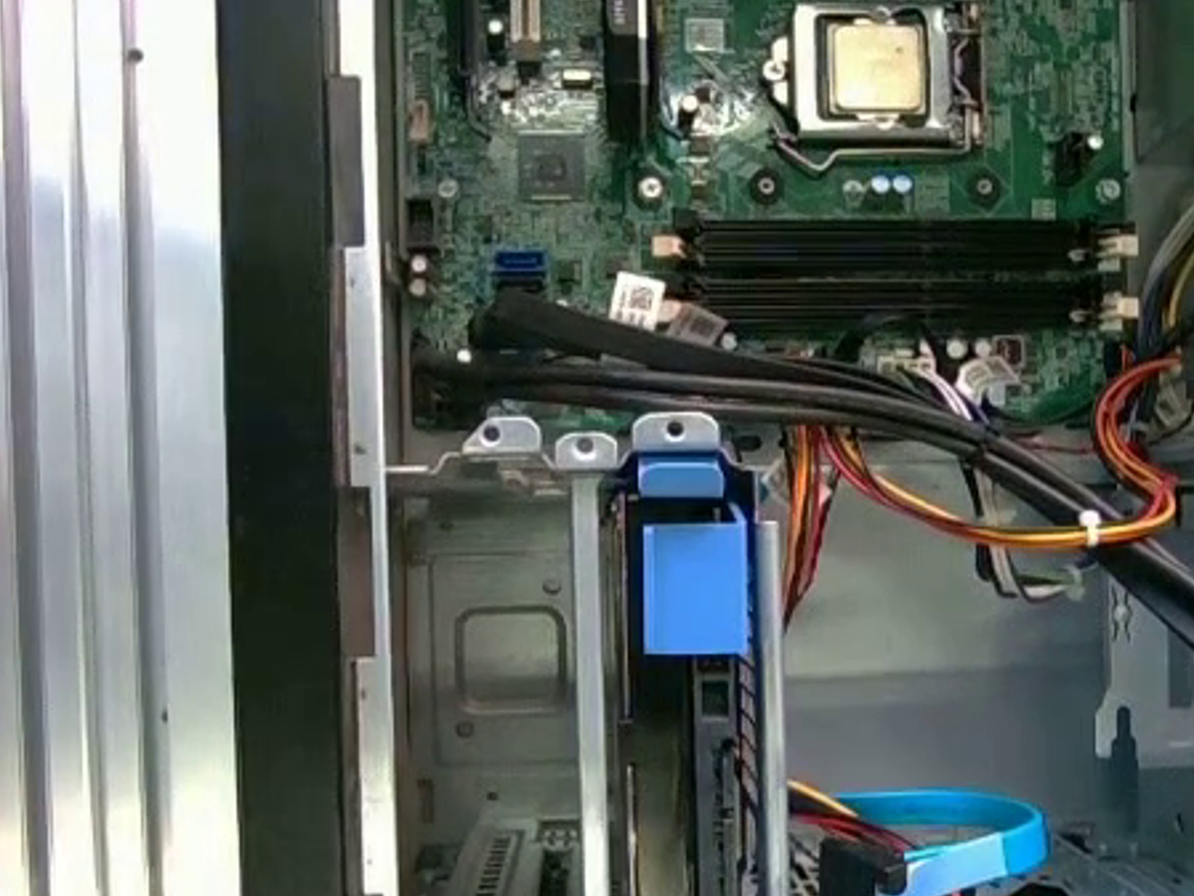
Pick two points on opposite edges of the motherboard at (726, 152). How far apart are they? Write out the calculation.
Actual span ≈ 24.4 cm
Endpoints: (408, 152), (1123, 152)
Span in pixels = 1123 - 408 = 715 px
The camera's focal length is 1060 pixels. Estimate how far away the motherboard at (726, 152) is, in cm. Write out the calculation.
Distance = focal length · actual span / span in pixels = 1060 · 24.4 / 715 = 36.2 cm
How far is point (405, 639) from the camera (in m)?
0.356
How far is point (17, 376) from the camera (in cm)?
35.3
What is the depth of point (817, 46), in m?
0.348
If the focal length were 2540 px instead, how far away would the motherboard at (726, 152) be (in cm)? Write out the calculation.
Distance = focal length · actual span / span in pixels = 2540 · 24.4 / 715 = 86.7 cm
